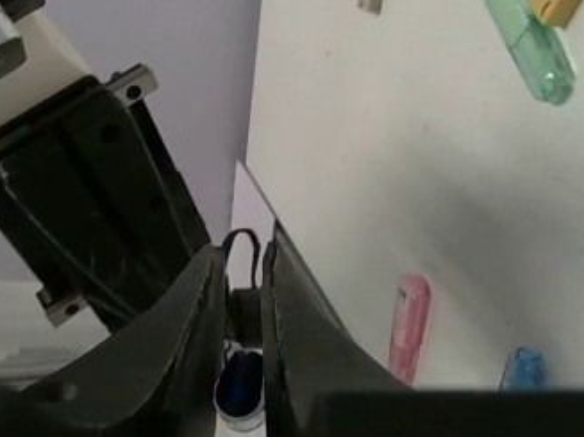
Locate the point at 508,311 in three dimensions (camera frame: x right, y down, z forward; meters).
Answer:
(0.117, 0.050, 0.383)

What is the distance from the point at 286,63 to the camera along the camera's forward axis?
751mm

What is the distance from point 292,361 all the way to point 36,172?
0.180m

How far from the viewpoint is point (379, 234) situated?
53.6cm

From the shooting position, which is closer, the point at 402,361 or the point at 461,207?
the point at 461,207

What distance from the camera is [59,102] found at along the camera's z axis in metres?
0.252

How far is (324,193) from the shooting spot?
650mm

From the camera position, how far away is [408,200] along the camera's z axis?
489mm

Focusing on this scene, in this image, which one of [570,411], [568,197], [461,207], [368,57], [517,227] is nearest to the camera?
[570,411]

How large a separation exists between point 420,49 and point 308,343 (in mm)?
406

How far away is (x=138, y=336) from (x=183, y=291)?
17mm

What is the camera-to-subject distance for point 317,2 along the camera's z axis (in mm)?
655

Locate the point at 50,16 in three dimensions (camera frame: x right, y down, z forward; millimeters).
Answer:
(-290, -242, 820)

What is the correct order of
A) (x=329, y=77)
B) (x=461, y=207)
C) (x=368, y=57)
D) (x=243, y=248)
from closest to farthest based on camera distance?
(x=461, y=207) → (x=368, y=57) → (x=329, y=77) → (x=243, y=248)

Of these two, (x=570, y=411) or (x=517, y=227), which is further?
(x=517, y=227)

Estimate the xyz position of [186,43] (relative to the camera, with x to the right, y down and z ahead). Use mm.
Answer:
(-135, -223, 879)

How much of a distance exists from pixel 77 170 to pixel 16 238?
1.41 inches

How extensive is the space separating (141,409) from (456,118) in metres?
0.389

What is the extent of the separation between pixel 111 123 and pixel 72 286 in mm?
81

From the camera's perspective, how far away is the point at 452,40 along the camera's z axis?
429mm

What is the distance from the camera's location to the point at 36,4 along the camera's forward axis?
22.1 centimetres

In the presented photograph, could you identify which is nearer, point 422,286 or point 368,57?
point 422,286

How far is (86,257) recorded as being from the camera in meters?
0.251
